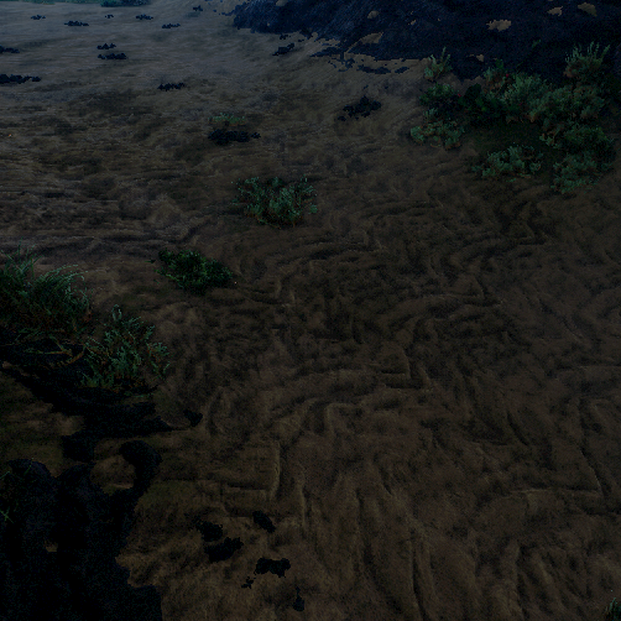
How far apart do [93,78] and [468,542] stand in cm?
1182

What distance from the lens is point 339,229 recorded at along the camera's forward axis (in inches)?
187

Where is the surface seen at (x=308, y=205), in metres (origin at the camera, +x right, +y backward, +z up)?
(0.00, -5.14, 1.30)

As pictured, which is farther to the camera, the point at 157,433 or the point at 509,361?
the point at 509,361

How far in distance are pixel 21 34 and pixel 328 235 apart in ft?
50.0

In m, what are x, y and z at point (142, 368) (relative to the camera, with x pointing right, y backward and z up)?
(-1.02, -2.52, -0.36)

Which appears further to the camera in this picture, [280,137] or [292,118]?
[292,118]

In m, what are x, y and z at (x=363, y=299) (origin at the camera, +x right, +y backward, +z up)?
(0.51, -3.72, 0.09)

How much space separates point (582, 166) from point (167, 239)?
210 inches

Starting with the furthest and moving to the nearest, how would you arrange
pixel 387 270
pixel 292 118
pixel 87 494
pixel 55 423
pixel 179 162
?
pixel 292 118 → pixel 179 162 → pixel 387 270 → pixel 55 423 → pixel 87 494

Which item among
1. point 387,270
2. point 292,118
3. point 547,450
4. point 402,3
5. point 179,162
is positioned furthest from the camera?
point 402,3

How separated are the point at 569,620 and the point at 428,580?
27.4 inches

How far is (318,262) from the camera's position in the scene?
4.18 m

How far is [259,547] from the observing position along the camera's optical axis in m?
1.64

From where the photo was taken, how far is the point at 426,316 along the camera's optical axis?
3553mm

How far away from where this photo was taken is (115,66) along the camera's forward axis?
36.2 feet

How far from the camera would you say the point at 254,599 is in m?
1.48

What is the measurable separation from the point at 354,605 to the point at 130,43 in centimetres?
1619

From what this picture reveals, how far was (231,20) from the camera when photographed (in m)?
16.3

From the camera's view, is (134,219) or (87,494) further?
(134,219)

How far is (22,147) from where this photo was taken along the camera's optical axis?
6.11 meters

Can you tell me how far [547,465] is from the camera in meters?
2.38

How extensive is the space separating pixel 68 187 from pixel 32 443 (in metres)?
4.20
